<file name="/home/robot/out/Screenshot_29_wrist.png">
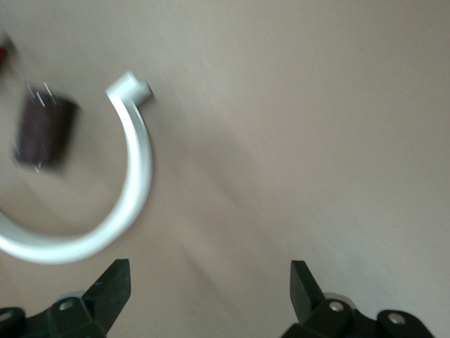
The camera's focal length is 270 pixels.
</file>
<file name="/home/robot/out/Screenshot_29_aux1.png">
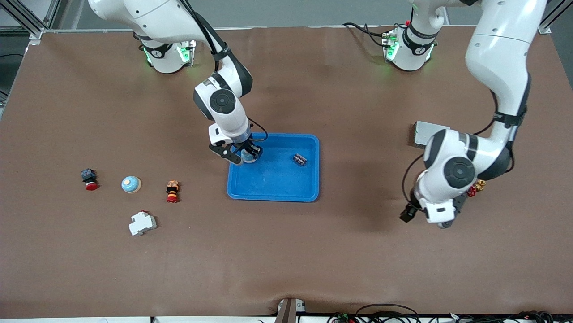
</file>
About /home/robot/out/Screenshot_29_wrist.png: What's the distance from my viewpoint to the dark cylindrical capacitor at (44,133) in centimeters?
It's 21.0 cm away.
